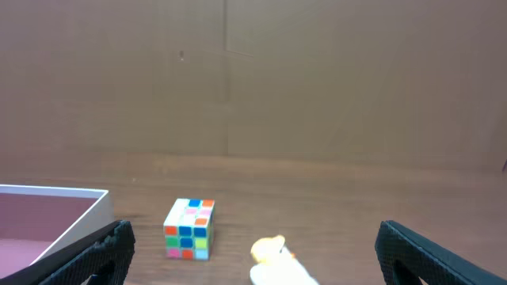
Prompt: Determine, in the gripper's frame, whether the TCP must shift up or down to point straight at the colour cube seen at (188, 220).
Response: Down.

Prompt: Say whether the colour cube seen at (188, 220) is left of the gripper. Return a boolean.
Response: True

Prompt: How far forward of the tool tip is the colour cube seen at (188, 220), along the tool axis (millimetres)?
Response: Approx. 193 mm.

